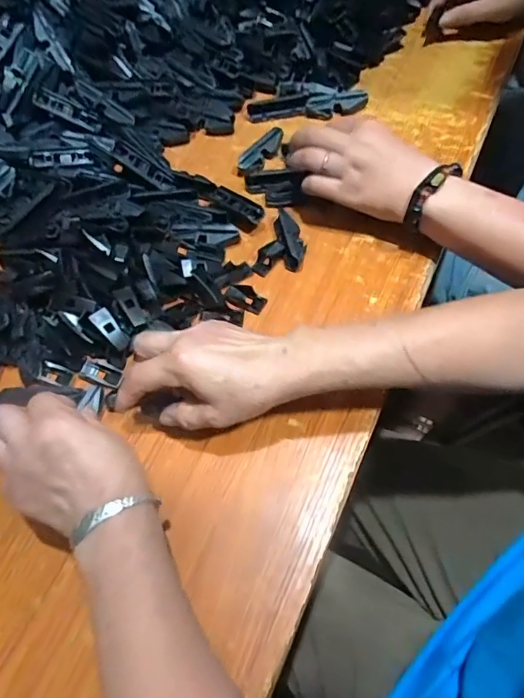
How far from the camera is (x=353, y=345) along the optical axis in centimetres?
34.2

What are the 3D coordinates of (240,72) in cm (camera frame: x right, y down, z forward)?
(-2.6, -34.1, 61.8)

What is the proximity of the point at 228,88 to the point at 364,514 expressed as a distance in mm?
536

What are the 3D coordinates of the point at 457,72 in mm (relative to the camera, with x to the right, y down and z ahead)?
(248, -348, 621)

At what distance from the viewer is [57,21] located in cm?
61.2

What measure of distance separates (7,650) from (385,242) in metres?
0.471

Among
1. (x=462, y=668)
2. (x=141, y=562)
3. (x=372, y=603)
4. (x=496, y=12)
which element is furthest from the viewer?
(x=496, y=12)

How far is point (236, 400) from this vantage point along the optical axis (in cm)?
34.5

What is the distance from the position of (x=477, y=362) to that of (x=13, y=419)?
33.2 centimetres

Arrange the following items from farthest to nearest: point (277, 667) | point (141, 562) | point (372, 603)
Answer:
point (372, 603) > point (277, 667) > point (141, 562)

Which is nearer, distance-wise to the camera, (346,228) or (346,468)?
(346,468)

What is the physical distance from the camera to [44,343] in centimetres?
46.2

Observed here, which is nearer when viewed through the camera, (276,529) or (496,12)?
(276,529)

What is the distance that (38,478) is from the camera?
0.327 m

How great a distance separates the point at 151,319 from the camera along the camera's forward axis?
459mm

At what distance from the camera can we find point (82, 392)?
44.0 cm

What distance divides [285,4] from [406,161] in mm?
345

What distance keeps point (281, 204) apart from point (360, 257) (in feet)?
0.370

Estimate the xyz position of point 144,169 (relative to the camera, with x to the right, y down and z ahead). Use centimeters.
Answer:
(-12.8, -19.5, 54.2)

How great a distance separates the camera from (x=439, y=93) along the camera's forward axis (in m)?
0.607

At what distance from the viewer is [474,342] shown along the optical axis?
1.068 feet

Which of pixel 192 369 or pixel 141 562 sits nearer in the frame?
pixel 141 562

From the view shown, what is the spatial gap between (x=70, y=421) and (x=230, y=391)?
4.44 inches
